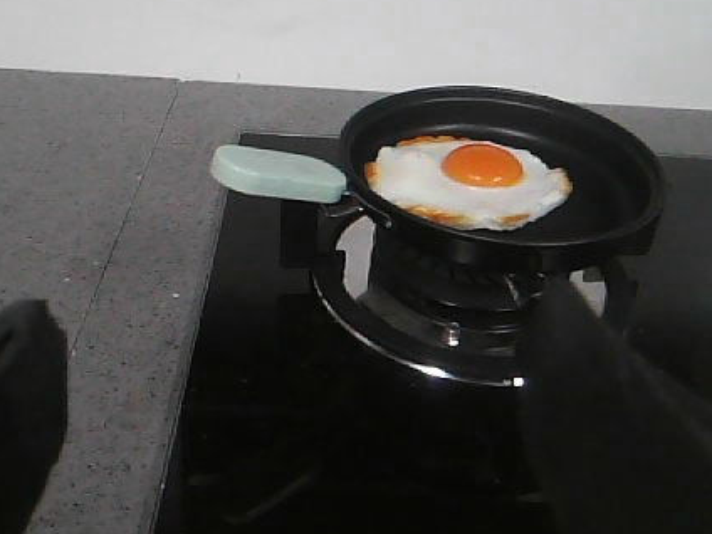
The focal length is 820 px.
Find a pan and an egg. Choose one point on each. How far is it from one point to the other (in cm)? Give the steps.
Pan: at (610, 173), depth ≈ 44.6 cm
Egg: at (465, 183), depth ≈ 42.9 cm
Difference in the image plane ≈ 8.1 cm
Depth difference = 44.6 − 42.9 = 1.7 cm
Distance = √(difference in the image plane² + depth difference²) = √(8.1² + 1.7²) = 8.3 cm
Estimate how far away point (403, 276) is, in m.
0.436
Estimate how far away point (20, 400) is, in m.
0.096
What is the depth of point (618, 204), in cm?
42.1
